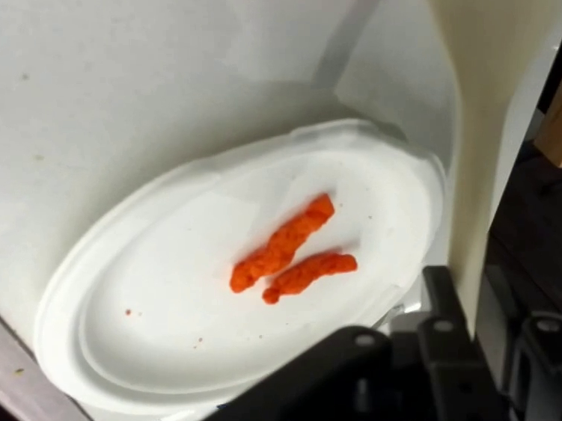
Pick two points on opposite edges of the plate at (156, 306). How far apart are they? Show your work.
Physical size: about 14.0 cm
Opposite edges: (41, 366), (438, 160)
Apparent size = sqrt((438 - 41)^2 + (366 - 160)^2) = 447 px
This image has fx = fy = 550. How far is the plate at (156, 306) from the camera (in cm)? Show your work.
Distance = focal length * physical size / apparent size = 550 * 14.0 / 447 = 17.2 cm
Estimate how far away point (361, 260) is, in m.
0.232
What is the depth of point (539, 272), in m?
1.571
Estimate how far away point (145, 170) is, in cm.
14.7
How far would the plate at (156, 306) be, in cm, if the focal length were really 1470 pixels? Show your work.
Distance = focal length * physical size / apparent size = 1470 * 14.0 / 447 = 46.0 cm
